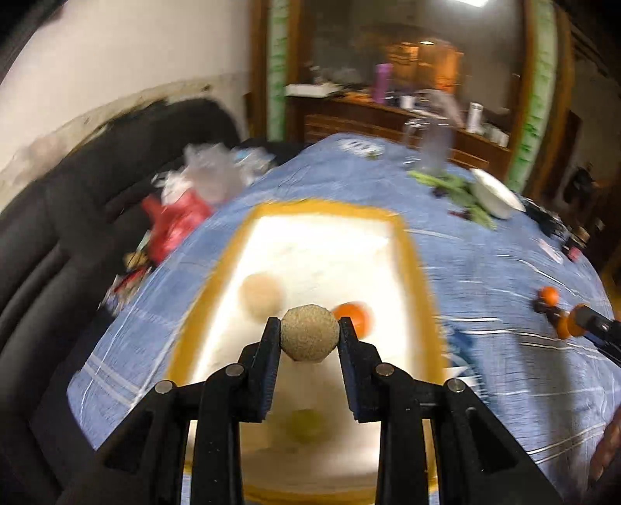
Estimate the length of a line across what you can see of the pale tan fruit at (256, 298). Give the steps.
True size ~ 3.7 cm
Opposite edges: (243, 306), (280, 285)
Size in pixels = sqrt((280 - 243)**2 + (306 - 285)**2) = 43 px
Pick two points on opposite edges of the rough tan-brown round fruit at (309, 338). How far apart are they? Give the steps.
True size ~ 3.0 cm
Opposite edges: (309, 304), (309, 363)
Size in pixels = 363 - 304 = 59 px
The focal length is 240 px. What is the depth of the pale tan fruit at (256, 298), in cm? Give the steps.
Depth = focal length * true size / size in pixels = 240 * 3.7 / 43 = 20.7 cm
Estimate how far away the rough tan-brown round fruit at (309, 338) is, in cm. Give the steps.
Depth = focal length * true size / size in pixels = 240 * 3.0 / 59 = 12.2 cm
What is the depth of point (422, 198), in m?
0.405
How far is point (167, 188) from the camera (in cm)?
73.2
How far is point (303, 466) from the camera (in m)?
0.122
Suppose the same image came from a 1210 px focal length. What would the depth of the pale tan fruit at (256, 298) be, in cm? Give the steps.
Depth = focal length * true size / size in pixels = 1210 * 3.7 / 43 = 104.1 cm
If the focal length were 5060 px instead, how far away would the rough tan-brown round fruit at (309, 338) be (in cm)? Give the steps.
Depth = focal length * true size / size in pixels = 5060 * 3.0 / 59 = 257.3 cm
